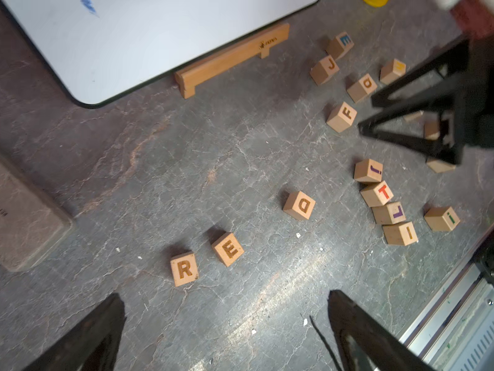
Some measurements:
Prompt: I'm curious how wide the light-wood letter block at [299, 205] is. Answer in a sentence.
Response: Side to side, the width of the light-wood letter block at [299, 205] is about 3.8 cm.

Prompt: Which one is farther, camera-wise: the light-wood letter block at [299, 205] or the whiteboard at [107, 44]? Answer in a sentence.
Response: Comparing how far the light-wood letter block at [299, 205] and the whiteboard at [107, 44] are from the camera, the farther is the light-wood letter block.

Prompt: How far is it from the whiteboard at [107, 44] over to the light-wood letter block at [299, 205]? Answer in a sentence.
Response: The whiteboard at [107, 44] and the light-wood letter block at [299, 205] are 29.3 cm apart.

